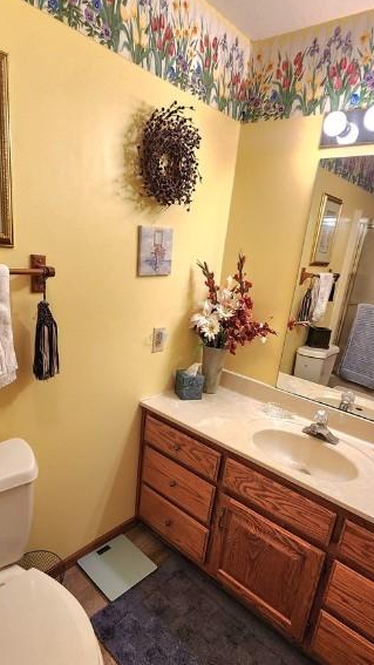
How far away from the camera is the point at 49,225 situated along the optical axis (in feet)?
4.07

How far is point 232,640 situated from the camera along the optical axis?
1374mm

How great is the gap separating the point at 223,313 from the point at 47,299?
2.73 ft

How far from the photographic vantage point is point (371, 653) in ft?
3.71

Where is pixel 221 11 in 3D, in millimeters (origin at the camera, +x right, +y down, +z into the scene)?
(129, -1260, 1589)

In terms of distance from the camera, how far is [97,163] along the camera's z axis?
1332 mm

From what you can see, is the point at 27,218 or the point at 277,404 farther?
the point at 277,404

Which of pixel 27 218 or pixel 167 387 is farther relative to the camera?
pixel 167 387

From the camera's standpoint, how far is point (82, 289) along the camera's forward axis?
138cm

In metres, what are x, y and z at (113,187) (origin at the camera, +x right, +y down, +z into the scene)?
(-0.27, -0.53, 1.40)

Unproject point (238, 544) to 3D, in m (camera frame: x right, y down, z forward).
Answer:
(0.21, 0.87, 1.44)

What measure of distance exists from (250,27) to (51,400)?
5.72 ft

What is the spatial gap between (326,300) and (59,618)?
60.1 inches

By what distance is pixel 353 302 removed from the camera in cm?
160

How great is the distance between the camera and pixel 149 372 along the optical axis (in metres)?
1.75

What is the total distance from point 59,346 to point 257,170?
124 cm

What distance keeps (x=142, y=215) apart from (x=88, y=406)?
0.81 meters

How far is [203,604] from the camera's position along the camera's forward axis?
151 cm

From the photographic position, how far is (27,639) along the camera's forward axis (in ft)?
2.80

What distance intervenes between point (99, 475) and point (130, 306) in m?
0.78
